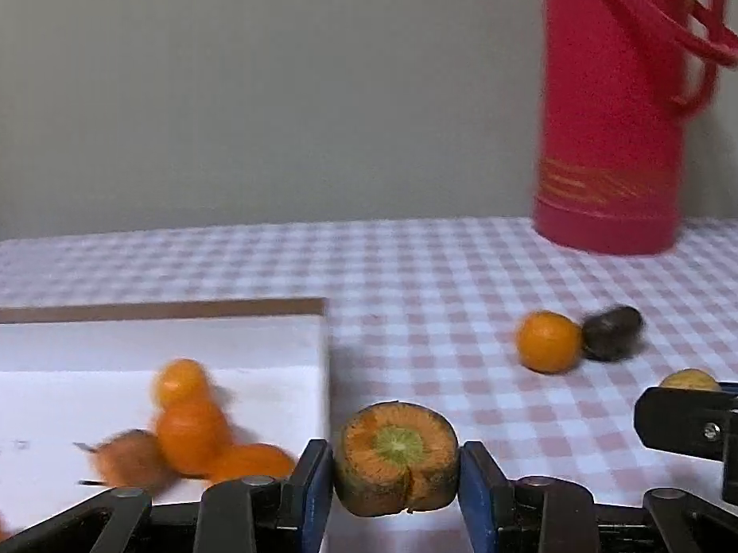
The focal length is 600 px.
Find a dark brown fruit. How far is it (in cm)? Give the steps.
Pixel: (611, 334)
Edge pixels: (612, 307), (612, 361)
Apparent size = 361 - 307 = 54 px
Physical size ~ 3.2 cm
Distance = focal length * physical size / apparent size = 600 * 3.2 / 54 = 35.6 cm
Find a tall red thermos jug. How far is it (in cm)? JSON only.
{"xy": [619, 94], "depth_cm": 46.2}
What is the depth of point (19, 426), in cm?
28.2
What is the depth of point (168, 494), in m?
0.245
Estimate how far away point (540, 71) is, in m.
0.587
